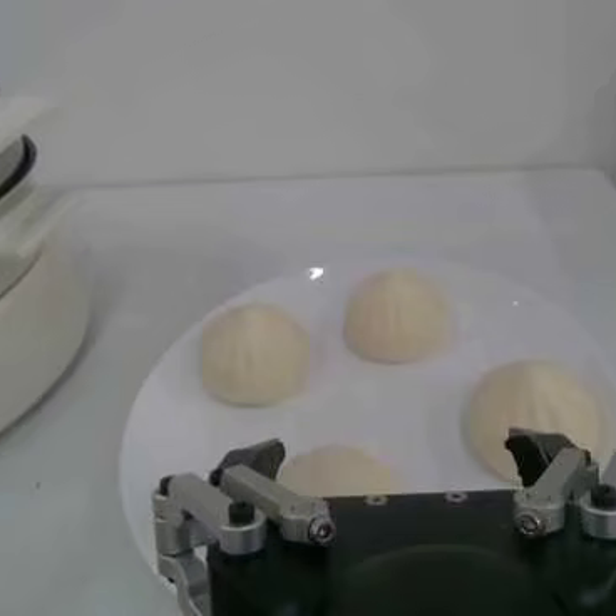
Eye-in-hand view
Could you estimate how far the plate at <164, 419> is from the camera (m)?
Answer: That's 0.364 metres.
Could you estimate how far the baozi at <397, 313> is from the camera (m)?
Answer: That's 0.423 metres.
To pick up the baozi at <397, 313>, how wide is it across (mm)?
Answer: Looks like 85 millimetres.
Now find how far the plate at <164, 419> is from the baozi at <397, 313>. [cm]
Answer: Around 18.2 centimetres.
